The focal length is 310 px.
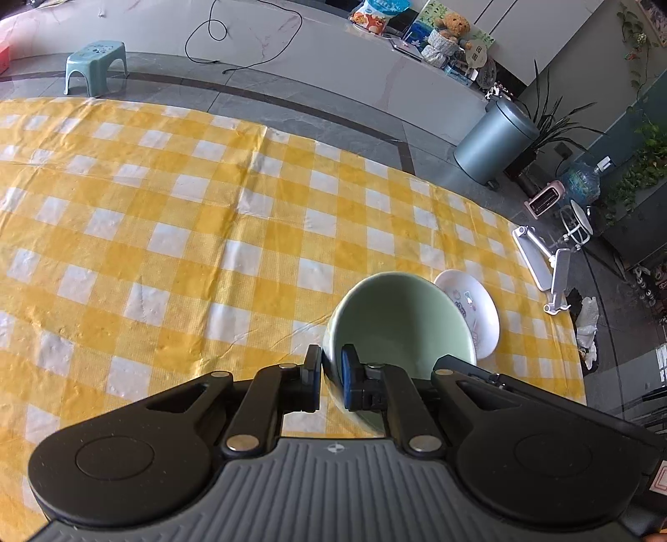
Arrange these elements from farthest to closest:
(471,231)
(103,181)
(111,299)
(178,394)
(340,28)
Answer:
1. (340,28)
2. (471,231)
3. (103,181)
4. (111,299)
5. (178,394)

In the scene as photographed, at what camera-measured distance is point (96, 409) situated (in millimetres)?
142

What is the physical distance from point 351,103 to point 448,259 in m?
1.124

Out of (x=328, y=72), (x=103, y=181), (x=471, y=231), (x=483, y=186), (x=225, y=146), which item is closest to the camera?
(x=103, y=181)

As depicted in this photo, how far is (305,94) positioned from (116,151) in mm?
1067

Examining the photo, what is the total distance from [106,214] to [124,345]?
0.112 metres

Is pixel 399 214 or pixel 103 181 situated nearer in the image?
pixel 103 181

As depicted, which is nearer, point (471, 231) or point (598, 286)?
point (471, 231)

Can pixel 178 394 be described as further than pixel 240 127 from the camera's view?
No

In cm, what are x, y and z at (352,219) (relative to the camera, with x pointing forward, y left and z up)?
(29.8, -1.8, 5.7)

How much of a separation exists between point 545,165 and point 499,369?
2077 mm

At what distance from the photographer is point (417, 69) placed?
1051 millimetres

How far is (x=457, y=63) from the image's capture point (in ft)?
3.587

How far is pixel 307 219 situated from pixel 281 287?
0.073m

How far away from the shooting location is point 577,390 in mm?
335

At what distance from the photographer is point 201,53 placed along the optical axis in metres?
0.938

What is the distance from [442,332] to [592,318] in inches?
34.61

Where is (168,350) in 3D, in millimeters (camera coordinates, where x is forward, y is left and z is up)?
(181, 110, -48)

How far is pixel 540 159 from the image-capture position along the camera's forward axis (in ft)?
5.373

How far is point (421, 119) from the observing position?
126.7cm

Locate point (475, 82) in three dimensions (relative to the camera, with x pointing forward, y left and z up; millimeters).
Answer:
(1179, -683, 953)

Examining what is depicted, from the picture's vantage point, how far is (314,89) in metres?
1.139

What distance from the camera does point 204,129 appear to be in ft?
0.915
